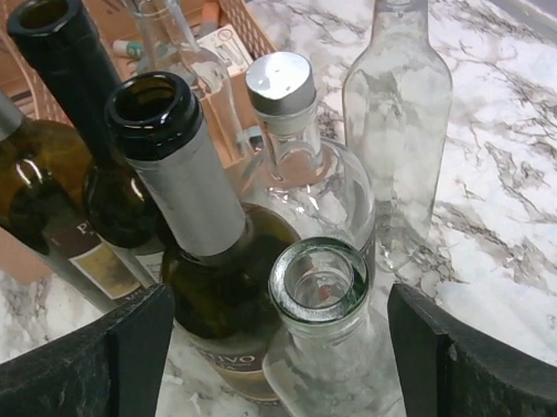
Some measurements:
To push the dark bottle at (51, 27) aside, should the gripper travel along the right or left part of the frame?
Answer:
left
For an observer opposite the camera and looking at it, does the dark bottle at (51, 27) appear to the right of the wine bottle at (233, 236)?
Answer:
yes
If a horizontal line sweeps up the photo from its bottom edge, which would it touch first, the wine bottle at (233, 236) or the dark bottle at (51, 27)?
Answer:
the wine bottle
